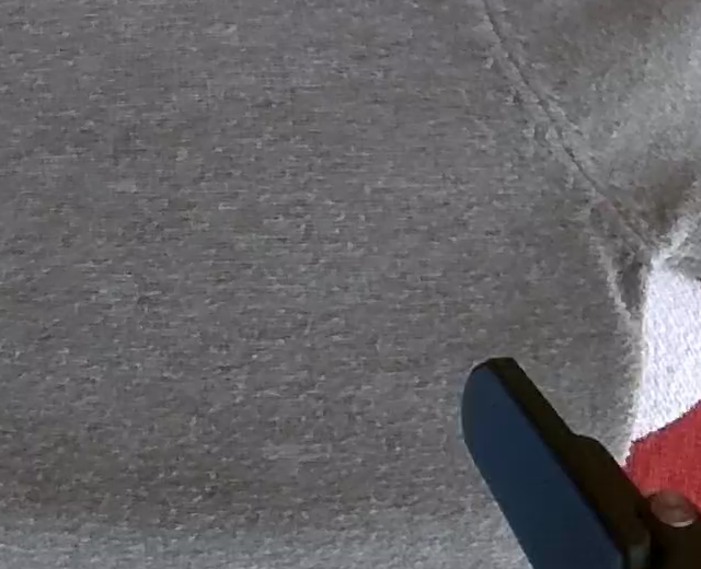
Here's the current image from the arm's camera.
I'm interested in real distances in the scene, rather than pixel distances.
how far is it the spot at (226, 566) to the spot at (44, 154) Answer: about 11.8 cm
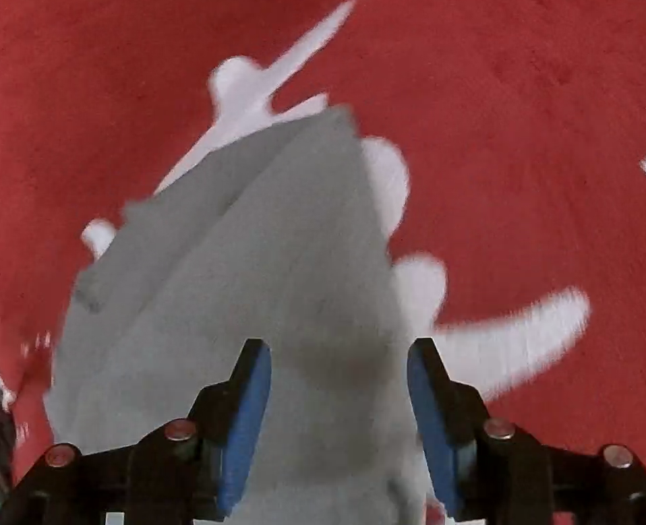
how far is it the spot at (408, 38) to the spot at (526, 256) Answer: about 12.3 cm
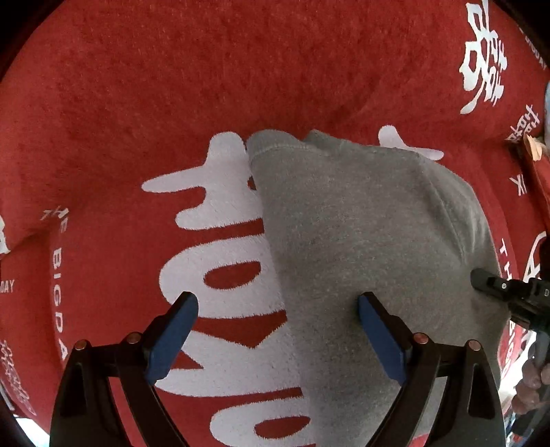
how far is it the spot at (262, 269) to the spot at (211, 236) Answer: about 5.3 cm
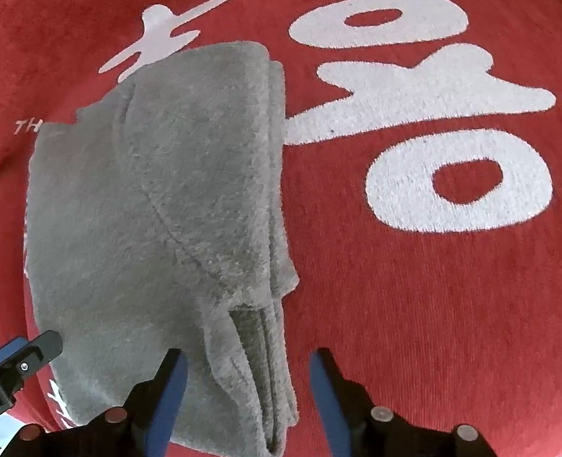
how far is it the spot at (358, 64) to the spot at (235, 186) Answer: about 12.6 cm
